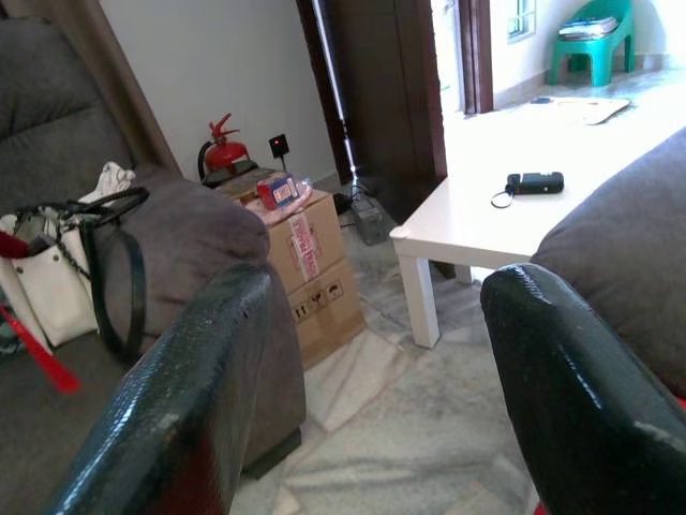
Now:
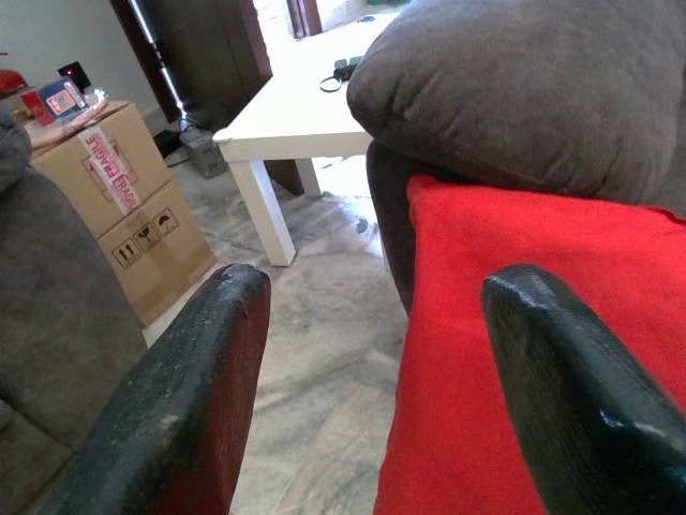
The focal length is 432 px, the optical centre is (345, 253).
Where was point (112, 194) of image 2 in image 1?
[300, 265]
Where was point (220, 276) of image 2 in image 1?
on the gripper
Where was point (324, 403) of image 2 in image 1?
[445, 495]
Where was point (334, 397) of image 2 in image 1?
[456, 492]
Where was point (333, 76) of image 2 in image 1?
[505, 191]
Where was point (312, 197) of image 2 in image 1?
[462, 284]
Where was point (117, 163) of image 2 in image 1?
[310, 241]
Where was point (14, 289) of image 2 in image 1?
hidden
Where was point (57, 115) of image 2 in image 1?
[278, 203]
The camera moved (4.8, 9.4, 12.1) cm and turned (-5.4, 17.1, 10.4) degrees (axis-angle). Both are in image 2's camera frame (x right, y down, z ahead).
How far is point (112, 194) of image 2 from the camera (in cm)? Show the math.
Same point in image 1: (300, 265)
Lens distortion: small
Corrected for the turn = (300, 265) rotated by (5.4, -17.1, -10.4) degrees = (161, 244)
Parallax in y = 244 - 194 = 50 px
Pixels from centre = 244 - 253 = -9 px
Depth = (focal length * move down - pixels from centre * move ahead) / parallax = (432 * 9.4 - (-9) * 12.1) / 50 = (4060.8 - (-108.9)) / 50 = 4169.7 / 50 = 83.4 cm
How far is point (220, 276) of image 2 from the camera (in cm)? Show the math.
Same point in image 1: it moves with the camera, so can't triangulate
Estimated depth: about 9.2 cm
